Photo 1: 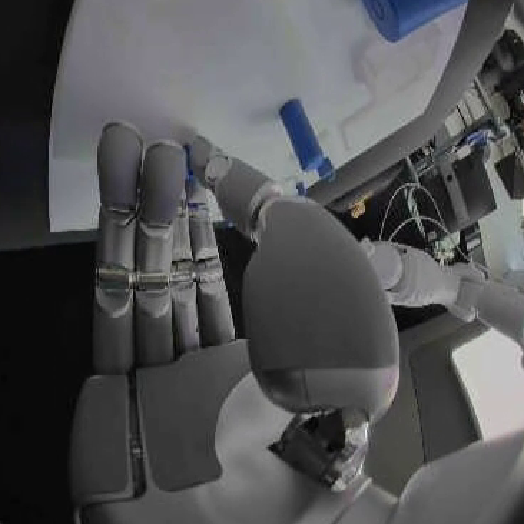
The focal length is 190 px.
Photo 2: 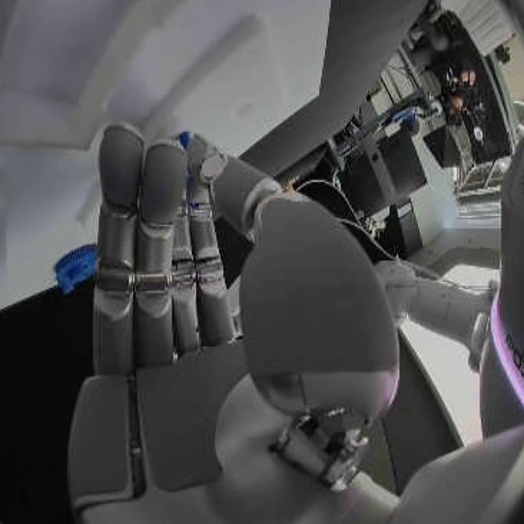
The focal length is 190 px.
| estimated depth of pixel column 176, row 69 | 6.5 cm |
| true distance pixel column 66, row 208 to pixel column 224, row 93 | 12.8 cm |
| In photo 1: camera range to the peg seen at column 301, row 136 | 10.8 cm |
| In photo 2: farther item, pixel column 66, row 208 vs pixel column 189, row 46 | pixel column 66, row 208 |
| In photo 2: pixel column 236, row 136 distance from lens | 17.2 cm |
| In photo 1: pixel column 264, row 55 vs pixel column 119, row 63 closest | pixel column 119, row 63 |
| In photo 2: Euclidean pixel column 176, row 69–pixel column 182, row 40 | 1.4 cm |
